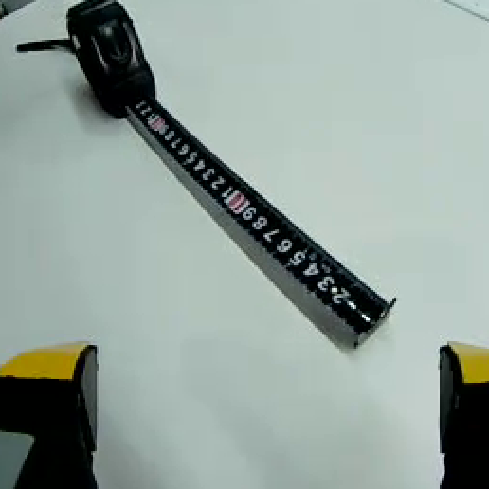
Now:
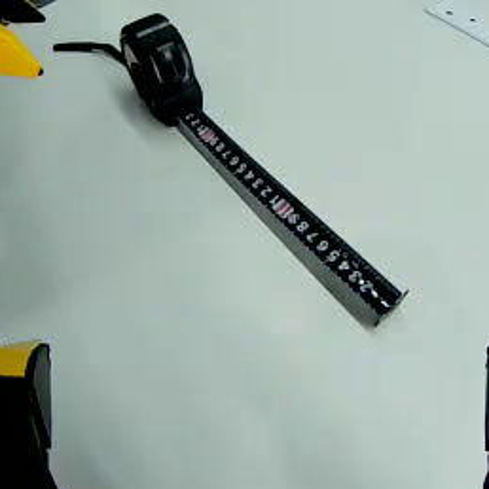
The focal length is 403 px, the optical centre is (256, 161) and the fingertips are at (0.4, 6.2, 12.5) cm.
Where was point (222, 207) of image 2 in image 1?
[172, 203]
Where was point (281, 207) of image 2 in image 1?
[235, 200]
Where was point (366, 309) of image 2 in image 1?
[341, 326]
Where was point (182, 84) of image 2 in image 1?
[129, 68]
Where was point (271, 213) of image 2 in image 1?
[223, 207]
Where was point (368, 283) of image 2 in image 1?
[343, 291]
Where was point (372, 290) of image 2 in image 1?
[348, 301]
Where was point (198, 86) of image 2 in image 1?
[149, 71]
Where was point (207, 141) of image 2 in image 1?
[156, 130]
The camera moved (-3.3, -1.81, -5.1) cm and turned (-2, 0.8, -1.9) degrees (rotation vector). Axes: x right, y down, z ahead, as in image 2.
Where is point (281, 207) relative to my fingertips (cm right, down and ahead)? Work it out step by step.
Match in image 1: (235, 200)
Lens distortion: small
Corrected for the turn = (235, 200) rotated by (2, -0.8, 1.9) degrees = (228, 185)
Shift in x = 228 - 281 = -53 px
Pixels from centre = 228 - 256 = -28 px
Depth = (focal length · move right - pixels from centre · move ahead) / shift = (403 · (-3.3) - (-28) · (-5.1)) / (-53) = (-1329.9 - 142.8) / (-53) = -1472.7 / (-53) = 27.8 cm
Right of the camera = (x - centre x) · depth / focal length = (281 - 256) · 27.8 / 403 = 1.7 cm
Down from the camera = (y - centre y) · depth / focal length = (207 - 161) · 27.8 / 403 = 3.2 cm
From the fingertips = (right, down, depth) - fingertips = (1.7, 3.2, 27.8) - (0.4, 6.2, 12.5) = (1.3, -3.0, 15.3) cm
Would the fingertips close on that exact spot? no
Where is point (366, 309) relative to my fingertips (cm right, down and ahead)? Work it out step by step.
Match in image 1: (341, 326)
Lens distortion: too large to triangulate
Estimated depth ≈ 22.7 cm
Right of the camera ≈ 6.7 cm
Down from the camera ≈ 9.0 cm
From the fingertips = (right, down, depth) - fingertips = (6.7, 9.0, 22.7) - (0.4, 6.2, 12.5) = (6.3, 2.8, 10.2) cm
Would the fingertips close on that exact spot? no
